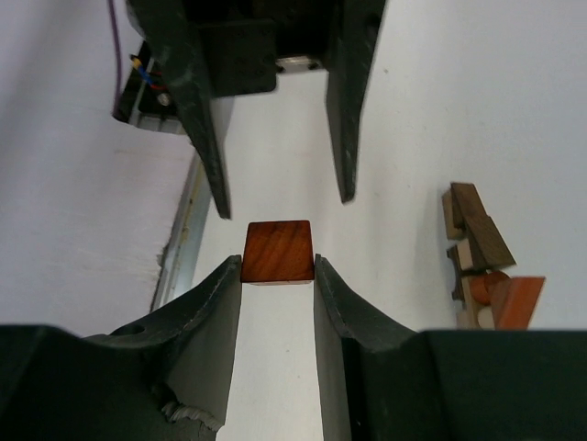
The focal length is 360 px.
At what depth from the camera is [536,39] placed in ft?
1.805

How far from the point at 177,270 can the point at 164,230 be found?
51 mm

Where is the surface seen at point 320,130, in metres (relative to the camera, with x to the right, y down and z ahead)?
(0.036, -0.129, 0.485)

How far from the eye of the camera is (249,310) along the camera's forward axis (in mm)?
400

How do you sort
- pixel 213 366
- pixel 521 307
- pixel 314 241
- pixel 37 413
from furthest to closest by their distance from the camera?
1. pixel 314 241
2. pixel 521 307
3. pixel 213 366
4. pixel 37 413

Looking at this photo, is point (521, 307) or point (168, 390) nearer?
point (168, 390)

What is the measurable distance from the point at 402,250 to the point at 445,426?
41.4 centimetres

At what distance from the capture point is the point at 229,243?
0.427m

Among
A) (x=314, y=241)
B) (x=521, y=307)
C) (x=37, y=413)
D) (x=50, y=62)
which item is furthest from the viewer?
(x=50, y=62)

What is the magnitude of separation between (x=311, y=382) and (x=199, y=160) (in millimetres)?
306

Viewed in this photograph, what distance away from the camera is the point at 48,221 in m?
0.429

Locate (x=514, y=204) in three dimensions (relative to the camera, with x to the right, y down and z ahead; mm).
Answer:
(281, -27, 454)

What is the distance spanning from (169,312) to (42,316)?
1.309ft

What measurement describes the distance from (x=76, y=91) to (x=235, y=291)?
514 millimetres

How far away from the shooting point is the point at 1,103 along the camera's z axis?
48.9cm

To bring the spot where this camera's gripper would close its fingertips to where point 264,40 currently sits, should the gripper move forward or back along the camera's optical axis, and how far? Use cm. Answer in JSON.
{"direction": "forward", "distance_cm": 3.1}

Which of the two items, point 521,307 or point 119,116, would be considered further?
point 119,116

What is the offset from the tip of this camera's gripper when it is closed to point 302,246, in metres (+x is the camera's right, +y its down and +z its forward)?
(0.010, -0.008, 0.008)

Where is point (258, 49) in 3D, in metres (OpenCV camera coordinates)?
(-0.018, -0.091, 0.184)

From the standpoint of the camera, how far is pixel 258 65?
0.635 ft

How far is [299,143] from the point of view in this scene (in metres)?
0.477

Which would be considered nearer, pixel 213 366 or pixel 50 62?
pixel 213 366

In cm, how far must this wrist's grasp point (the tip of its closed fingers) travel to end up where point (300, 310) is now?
26.4

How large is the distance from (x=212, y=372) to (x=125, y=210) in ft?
1.289

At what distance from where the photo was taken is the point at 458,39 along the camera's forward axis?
1.792ft

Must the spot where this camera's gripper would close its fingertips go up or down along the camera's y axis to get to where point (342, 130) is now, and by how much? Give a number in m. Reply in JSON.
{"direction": "up", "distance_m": 0.061}

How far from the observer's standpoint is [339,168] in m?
0.177
